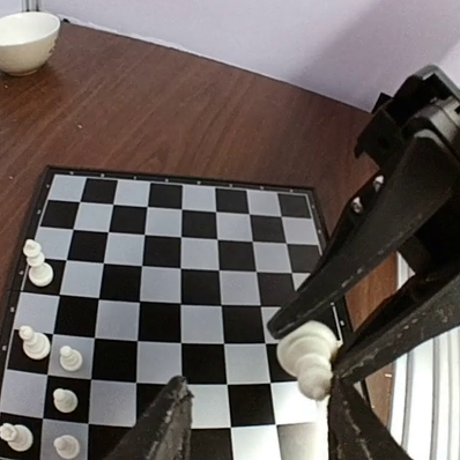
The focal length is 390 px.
1. Which way should the end effector shift to line up with the board at pixel (175, 268), left or right?
left
2. Robot, how far forward along the approach axis is the board at pixel (175, 268) from your fingertips?
19.0 cm
